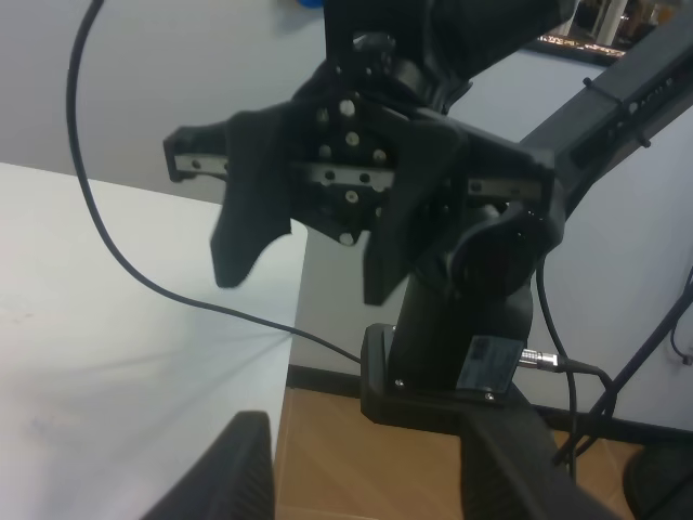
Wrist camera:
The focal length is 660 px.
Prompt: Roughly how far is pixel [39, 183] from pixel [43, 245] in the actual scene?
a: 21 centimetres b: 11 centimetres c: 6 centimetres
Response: b

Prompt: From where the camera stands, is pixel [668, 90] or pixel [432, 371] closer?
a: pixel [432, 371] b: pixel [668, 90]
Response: b

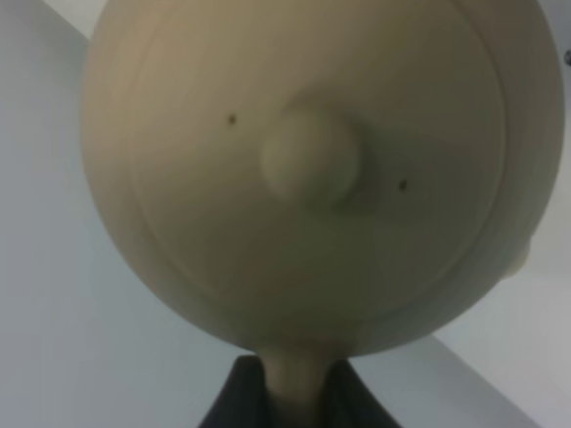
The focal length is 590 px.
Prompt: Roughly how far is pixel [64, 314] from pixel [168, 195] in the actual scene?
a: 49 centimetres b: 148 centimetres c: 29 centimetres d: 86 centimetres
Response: c

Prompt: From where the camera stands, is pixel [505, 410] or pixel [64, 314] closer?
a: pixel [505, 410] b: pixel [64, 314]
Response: b

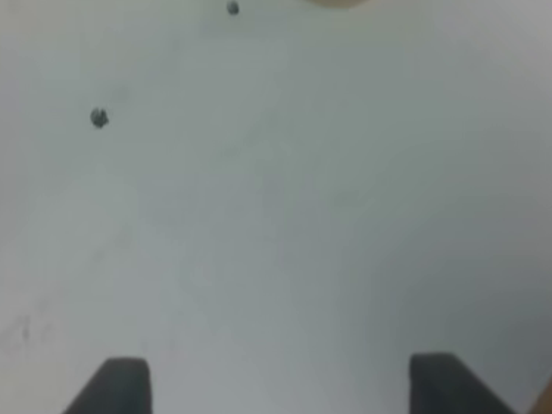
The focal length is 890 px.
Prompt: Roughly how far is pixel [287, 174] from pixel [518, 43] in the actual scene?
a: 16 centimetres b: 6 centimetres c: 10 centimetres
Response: a

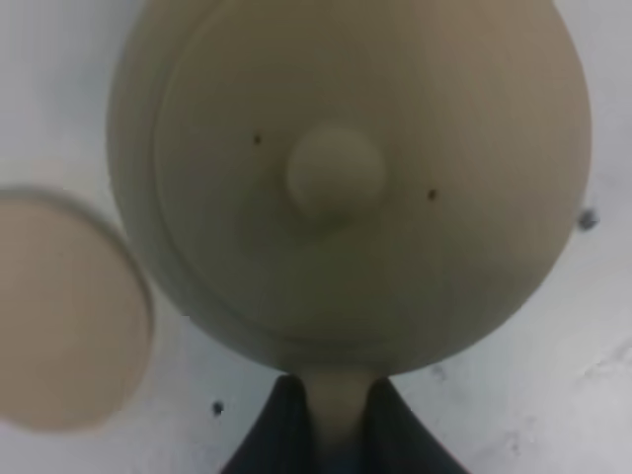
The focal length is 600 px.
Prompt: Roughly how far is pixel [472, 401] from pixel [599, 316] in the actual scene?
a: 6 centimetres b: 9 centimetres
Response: a

